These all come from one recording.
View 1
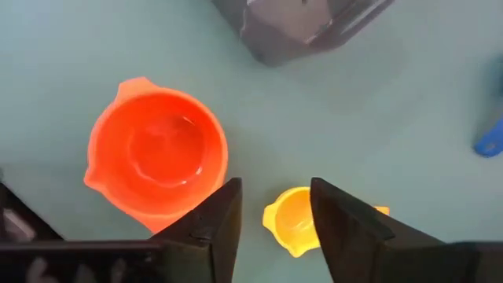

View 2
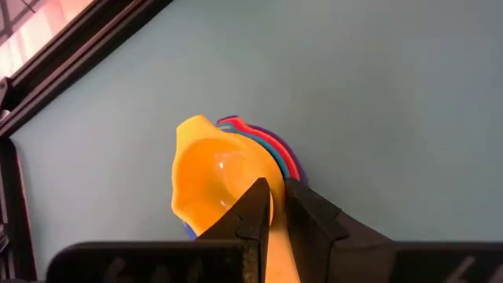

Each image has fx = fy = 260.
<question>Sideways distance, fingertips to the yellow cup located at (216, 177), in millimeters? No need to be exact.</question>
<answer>Left 28 mm.</answer>
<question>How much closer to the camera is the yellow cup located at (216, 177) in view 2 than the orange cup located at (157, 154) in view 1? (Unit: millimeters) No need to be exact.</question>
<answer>62 mm.</answer>
